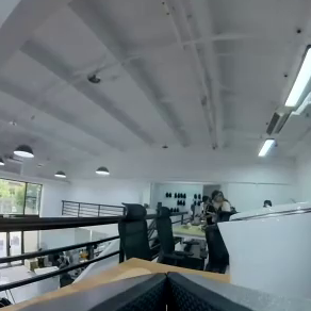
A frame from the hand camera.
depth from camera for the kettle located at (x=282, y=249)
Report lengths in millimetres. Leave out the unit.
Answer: 103
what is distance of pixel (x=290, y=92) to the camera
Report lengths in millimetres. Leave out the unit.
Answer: 1888
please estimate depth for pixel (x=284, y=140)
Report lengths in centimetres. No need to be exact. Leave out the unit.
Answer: 400
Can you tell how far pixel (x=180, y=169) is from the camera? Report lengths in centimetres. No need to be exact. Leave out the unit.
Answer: 606
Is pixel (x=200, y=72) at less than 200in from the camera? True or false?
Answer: True.
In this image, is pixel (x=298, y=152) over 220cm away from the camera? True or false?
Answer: True.
